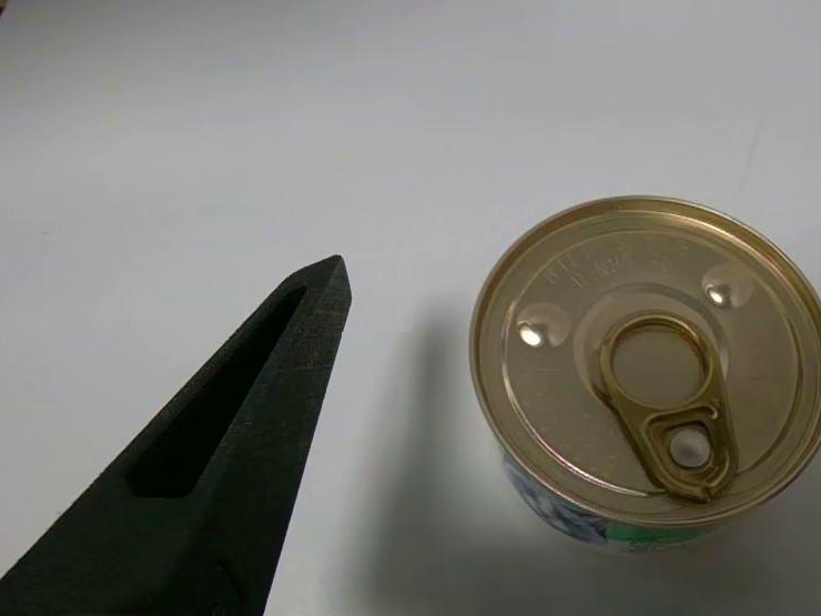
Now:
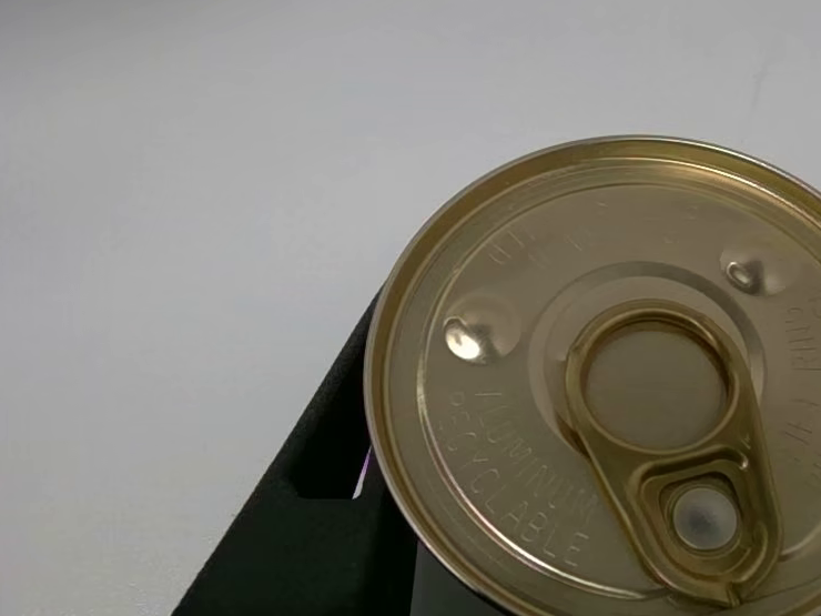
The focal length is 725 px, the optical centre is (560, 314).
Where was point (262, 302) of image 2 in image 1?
[364, 295]
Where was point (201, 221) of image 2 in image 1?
[309, 229]
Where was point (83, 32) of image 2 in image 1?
[197, 69]
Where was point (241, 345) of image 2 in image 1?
[349, 328]
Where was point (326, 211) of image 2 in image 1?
[410, 226]
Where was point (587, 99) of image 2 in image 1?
[614, 149]
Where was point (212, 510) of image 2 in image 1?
[337, 450]
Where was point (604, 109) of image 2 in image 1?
[627, 158]
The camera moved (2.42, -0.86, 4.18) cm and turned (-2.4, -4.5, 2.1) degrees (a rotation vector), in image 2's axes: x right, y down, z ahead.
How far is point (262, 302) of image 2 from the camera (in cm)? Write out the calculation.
Match in image 1: (364, 295)
Lens distortion: small
With the camera's turn undone = (364, 295) rotated by (2.4, 4.5, -2.1) degrees = (423, 271)
Shift in x = 423 − 262 = 161 px
Pixels from centre = 423 − 560 = -137 px
Depth = (focal length × move right − pixels from centre × move ahead) / shift = (725 × 2.42 − (-137) × 4.18) / 161 = (1754.5 − (-572.66)) / 161 = 2327.16 / 161 = 14.5 cm
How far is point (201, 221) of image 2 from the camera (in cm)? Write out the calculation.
Match in image 1: (309, 229)
Lens distortion: small
With the camera's turn undone = (309, 229) rotated by (2.4, 4.5, -2.1) degrees = (367, 209)
Shift in x = 367 − 201 = 166 px
Pixels from centre = 367 − 560 = -193 px
Depth = (focal length × move right − pixels from centre × move ahead) / shift = (725 × 2.42 − (-193) × 4.18) / 166 = (1754.5 − (-806.74)) / 166 = 2561.24 / 166 = 15.4 cm
